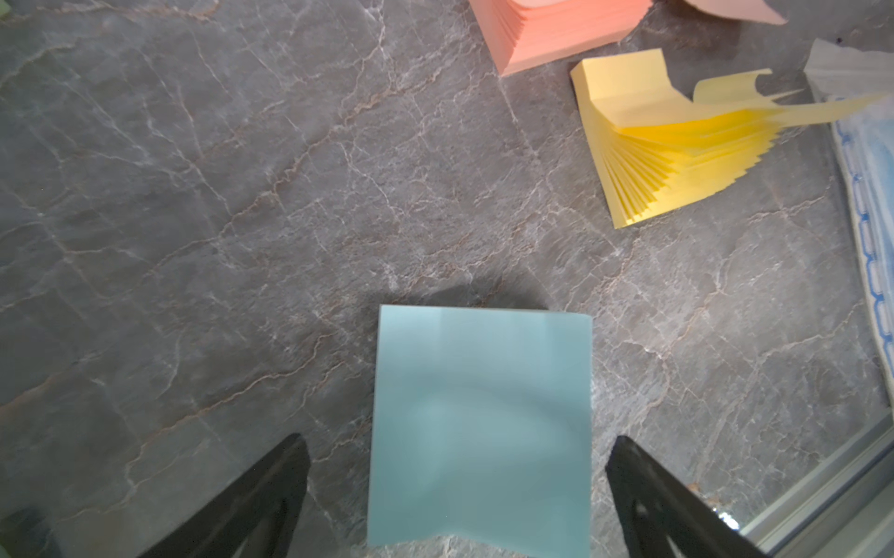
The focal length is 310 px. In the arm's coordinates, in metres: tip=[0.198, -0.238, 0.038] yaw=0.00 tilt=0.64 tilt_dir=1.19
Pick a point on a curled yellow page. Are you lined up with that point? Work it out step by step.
Curled yellow page: at (672, 148)
Going straight down, the gripper lands at: (447, 441)
Offset right in the image ≈ 0.091 m
Offset up in the image ≈ 0.102 m
Image right, in the arm's axes = (cos(yaw), sin(yaw)) = (cos(0.00), sin(0.00)) = (1.000, 0.000)
Image up, in the arm's axes = (-sin(yaw), cos(yaw)) = (0.000, 1.000)
Move = offset right × image right + offset up × image up = 0.091 × (1.000, 0.000) + 0.102 × (0.000, 1.000) = (0.091, 0.102) m
Target = tip + move = (0.198, -0.238) + (0.091, 0.102) = (0.289, -0.136) m
Length of the move = √(0.091² + 0.102²) = 0.137 m
Lined up (within 0.02 m)? 0.137 ≥ 0.02, so no
